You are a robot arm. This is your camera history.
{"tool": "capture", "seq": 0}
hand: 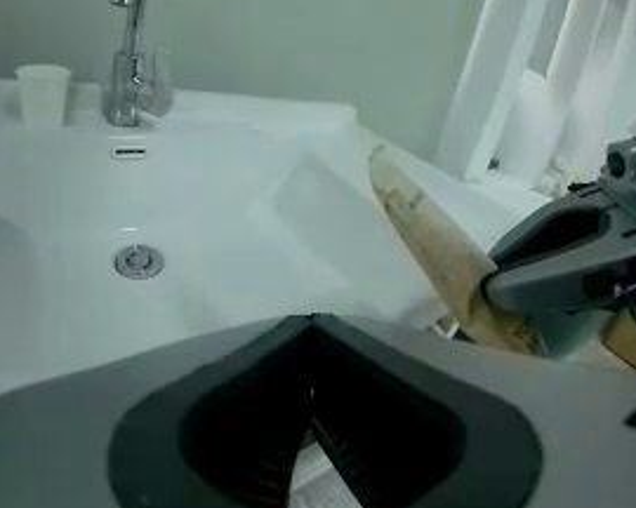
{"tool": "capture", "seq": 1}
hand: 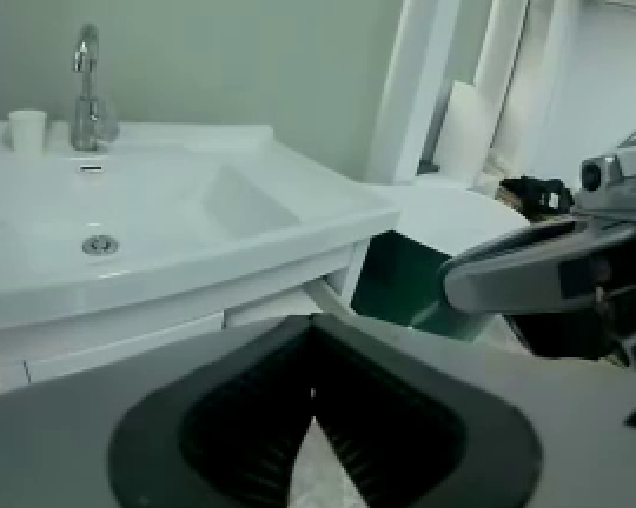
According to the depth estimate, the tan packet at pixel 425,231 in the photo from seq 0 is 0.209 m from the camera.
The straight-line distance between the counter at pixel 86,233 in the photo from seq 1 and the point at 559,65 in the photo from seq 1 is 4.017 m.
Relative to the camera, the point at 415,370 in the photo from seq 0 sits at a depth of 0.083 m.
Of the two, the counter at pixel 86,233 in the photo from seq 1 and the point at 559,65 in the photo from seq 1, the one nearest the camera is the counter at pixel 86,233 in the photo from seq 1.
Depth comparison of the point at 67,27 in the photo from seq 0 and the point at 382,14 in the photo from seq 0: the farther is the point at 382,14 in the photo from seq 0.
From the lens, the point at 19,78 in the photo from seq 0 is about 0.330 m away.
